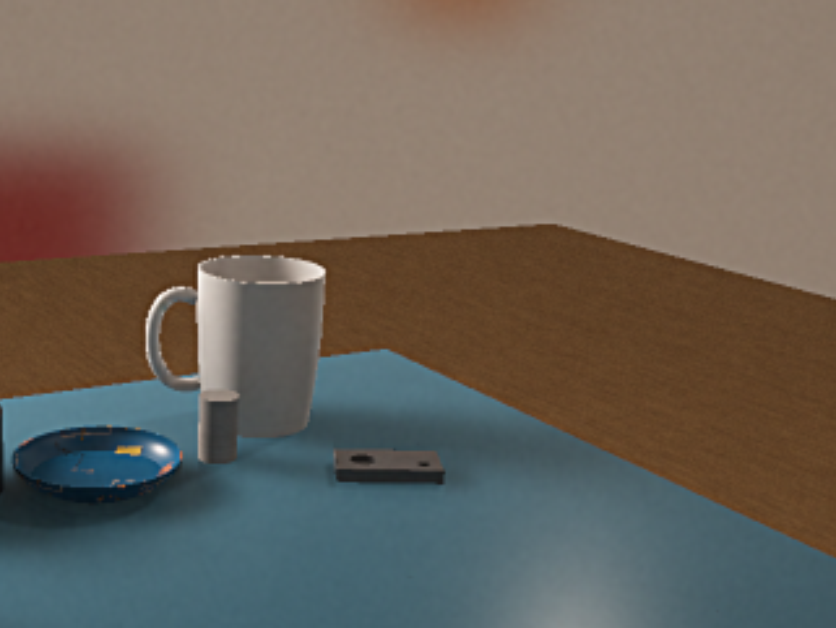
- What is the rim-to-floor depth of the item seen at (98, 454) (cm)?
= 1.3
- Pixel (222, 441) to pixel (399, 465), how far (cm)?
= 11.7
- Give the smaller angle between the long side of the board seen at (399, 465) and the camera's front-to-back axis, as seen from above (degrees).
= 81
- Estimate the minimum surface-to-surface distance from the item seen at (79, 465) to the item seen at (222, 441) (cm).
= 2.1
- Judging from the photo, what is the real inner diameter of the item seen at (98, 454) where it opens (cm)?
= 10.1
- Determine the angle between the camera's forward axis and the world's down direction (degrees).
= 76
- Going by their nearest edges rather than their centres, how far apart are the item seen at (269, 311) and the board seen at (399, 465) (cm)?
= 5.4
